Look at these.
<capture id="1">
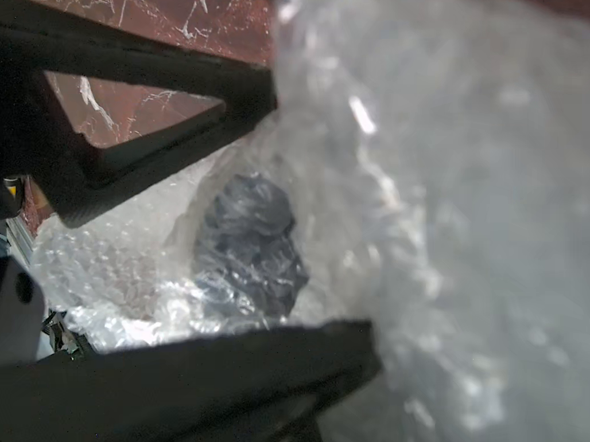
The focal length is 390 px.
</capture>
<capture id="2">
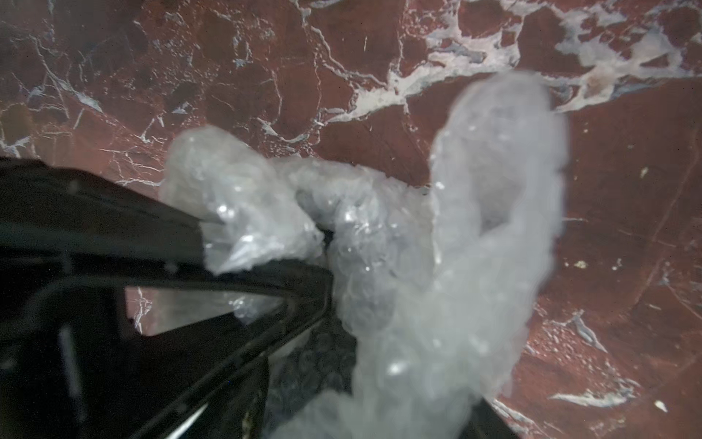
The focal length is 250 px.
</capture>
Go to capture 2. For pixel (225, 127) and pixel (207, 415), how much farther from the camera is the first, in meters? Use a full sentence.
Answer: Relative to pixel (207, 415), pixel (225, 127) is further back by 0.121 metres.
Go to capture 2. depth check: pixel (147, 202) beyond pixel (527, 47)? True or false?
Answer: false
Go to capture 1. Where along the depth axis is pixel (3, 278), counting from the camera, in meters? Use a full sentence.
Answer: The distance between the lens and pixel (3, 278) is 0.090 metres.
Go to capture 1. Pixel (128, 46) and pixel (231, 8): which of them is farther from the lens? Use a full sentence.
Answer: From the camera's viewpoint, the farther of pixel (128, 46) and pixel (231, 8) is pixel (231, 8).
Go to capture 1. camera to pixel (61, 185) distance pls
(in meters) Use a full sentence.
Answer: The picture puts pixel (61, 185) at a depth of 0.111 metres.
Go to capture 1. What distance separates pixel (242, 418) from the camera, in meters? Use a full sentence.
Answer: The estimated depth of pixel (242, 418) from the camera is 0.055 metres.
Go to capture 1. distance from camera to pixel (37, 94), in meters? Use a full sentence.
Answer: The depth of pixel (37, 94) is 0.090 metres.
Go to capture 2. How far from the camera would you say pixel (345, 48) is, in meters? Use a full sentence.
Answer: The depth at pixel (345, 48) is 0.159 metres.
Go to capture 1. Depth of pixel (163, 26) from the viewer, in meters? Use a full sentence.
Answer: Pixel (163, 26) lies at roughly 0.232 metres from the camera.
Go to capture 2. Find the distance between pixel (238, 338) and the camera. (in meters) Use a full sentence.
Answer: Measured from the camera, pixel (238, 338) is 0.074 metres away.
